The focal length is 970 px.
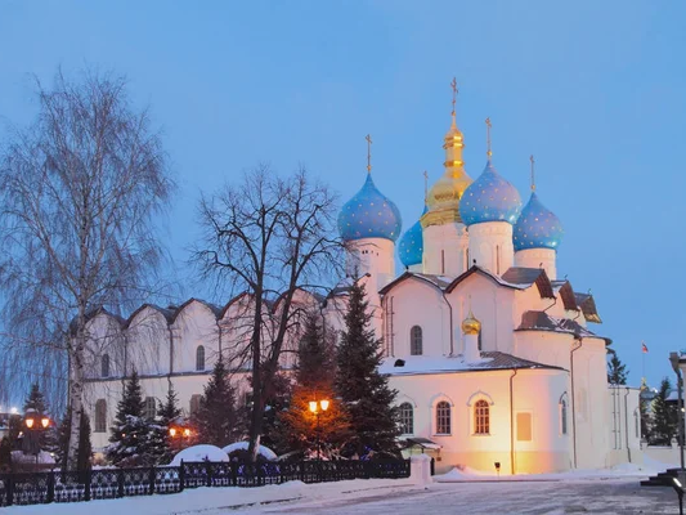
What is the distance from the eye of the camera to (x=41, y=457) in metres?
35.2

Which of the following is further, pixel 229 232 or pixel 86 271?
pixel 229 232

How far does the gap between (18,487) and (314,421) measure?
11.7 m

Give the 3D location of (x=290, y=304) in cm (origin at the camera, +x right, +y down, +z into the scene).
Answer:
(-127, 113, 2337)

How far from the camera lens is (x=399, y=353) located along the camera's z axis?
126 ft

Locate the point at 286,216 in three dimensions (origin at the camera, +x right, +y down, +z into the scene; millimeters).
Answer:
(-1349, -966, 23184)

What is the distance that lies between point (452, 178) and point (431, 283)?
795 cm

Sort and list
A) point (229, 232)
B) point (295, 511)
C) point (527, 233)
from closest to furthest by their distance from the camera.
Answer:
point (295, 511)
point (229, 232)
point (527, 233)

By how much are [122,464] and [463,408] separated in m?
12.4

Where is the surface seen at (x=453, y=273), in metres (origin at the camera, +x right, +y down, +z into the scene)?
(4.84, 0.70, 42.68)

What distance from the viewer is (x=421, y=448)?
34582 mm

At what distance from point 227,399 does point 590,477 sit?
44.6ft

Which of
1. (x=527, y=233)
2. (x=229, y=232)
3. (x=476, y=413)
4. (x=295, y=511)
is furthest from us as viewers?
(x=527, y=233)

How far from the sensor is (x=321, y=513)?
56.2 feet

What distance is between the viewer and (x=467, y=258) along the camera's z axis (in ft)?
138

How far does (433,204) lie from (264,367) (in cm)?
2165

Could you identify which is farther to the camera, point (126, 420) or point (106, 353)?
point (126, 420)

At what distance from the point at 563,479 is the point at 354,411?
25.1 ft

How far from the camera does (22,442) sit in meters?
29.8

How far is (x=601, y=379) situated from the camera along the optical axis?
39459mm

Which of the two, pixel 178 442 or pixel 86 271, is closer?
pixel 86 271

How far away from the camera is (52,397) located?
18.2m

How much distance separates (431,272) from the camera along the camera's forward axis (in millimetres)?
43446
